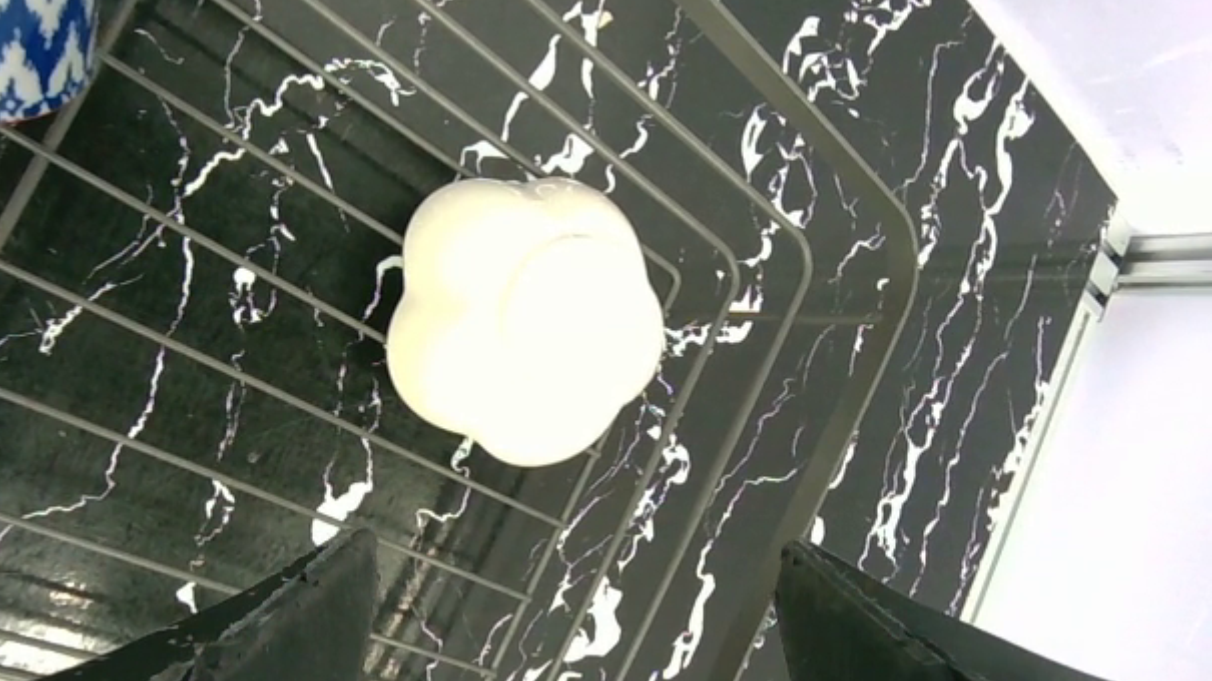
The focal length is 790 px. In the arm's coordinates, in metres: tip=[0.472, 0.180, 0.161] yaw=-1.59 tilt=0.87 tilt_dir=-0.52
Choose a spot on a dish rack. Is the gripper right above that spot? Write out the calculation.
Dish rack: at (413, 653)
Going straight down, the gripper lands at: (365, 458)
Error right in the image ≈ 0.016 m
Error up in the image ≈ -0.077 m
Image right, in the arm's axes = (cos(yaw), sin(yaw)) = (cos(-1.59), sin(-1.59)) = (-0.019, -1.000)
Image up, in the arm's axes = (-sin(yaw), cos(yaw)) = (1.000, -0.019)
Move = error right × image right + error up × image up = 0.016 × (-0.019, -1.000) + (-0.077) × (1.000, -0.019) = (-0.077, -0.015) m
Target = tip + move = (0.472, 0.180) + (-0.077, -0.015) = (0.395, 0.165) m
Length of the move = √((-0.077)² + (-0.015)²) = 0.078 m
Lined up (within 0.02 m)? 0.078 ≥ 0.02, so no
